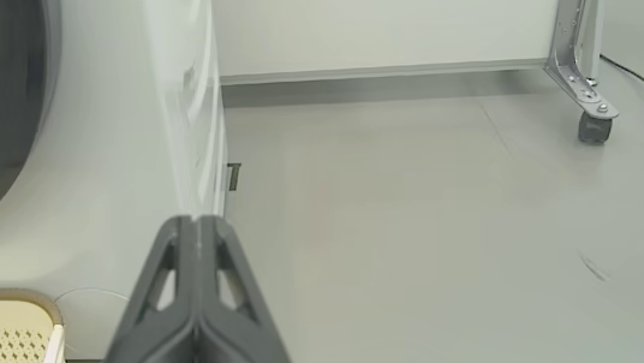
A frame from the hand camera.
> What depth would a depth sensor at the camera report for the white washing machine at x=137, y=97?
Around 0.379 m.
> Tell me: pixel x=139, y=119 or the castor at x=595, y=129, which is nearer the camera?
Pixel x=139, y=119 is the nearer one.
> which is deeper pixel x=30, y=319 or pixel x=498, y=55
The more distant is pixel x=498, y=55.
